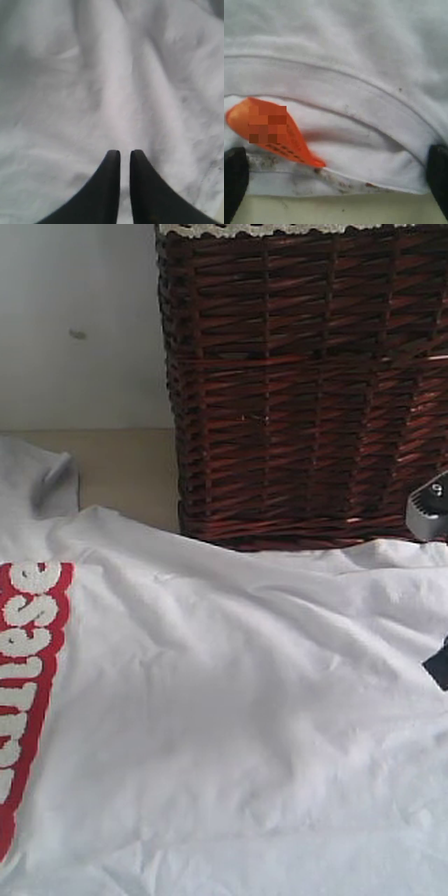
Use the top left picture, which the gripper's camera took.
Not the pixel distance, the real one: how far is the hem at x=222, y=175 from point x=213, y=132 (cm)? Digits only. 3.3
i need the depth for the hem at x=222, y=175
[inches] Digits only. 6.9
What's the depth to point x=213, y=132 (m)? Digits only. 0.176
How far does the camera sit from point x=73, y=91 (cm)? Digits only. 17.8
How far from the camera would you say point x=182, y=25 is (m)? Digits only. 0.176
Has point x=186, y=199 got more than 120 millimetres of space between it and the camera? yes
